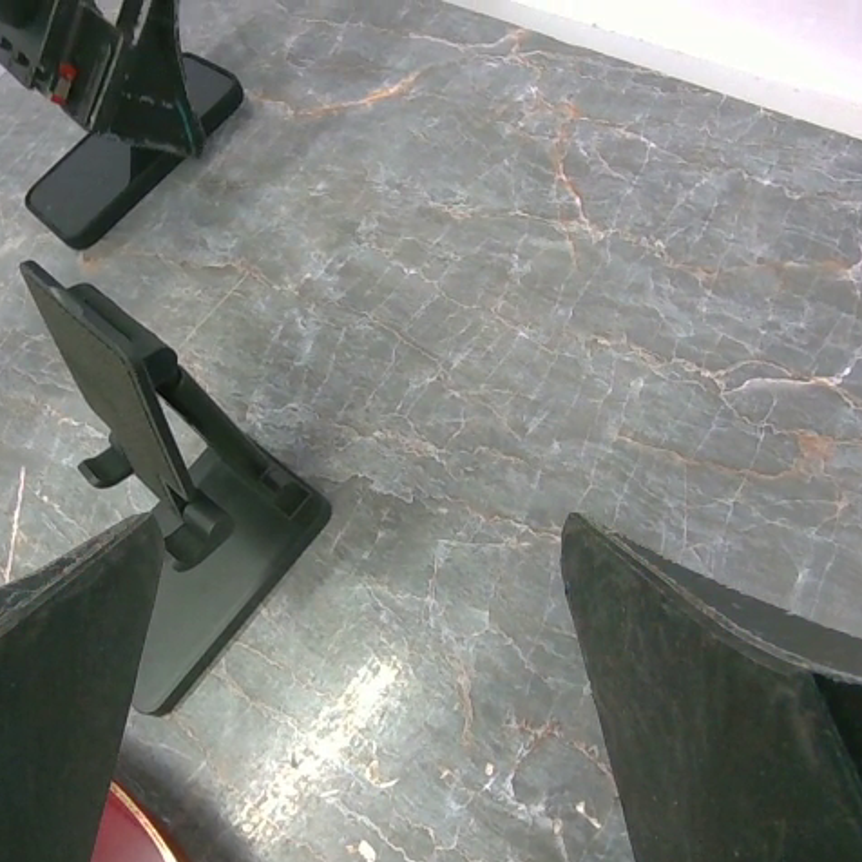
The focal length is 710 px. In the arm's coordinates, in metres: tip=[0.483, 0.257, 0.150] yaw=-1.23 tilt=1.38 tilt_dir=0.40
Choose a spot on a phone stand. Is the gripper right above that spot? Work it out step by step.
Phone stand: at (210, 517)
Spot straight below the gripper: (462, 661)
Error right in the image ≈ -0.076 m
Error up in the image ≈ 0.042 m
Image right, in the arm's axes = (cos(yaw), sin(yaw)) = (cos(-1.23), sin(-1.23)) = (0.334, -0.942)
Image up, in the arm's axes = (-sin(yaw), cos(yaw)) = (0.942, 0.334)
Move = error right × image right + error up × image up = -0.076 × (0.334, -0.942) + 0.042 × (0.942, 0.334) = (0.014, 0.086) m
New position = tip + move = (0.483, 0.257) + (0.014, 0.086) = (0.497, 0.343) m
Distance to move = √(0.014² + 0.086²) = 0.087 m
Lined up (within 0.02 m)? 0.087 ≥ 0.02, so no
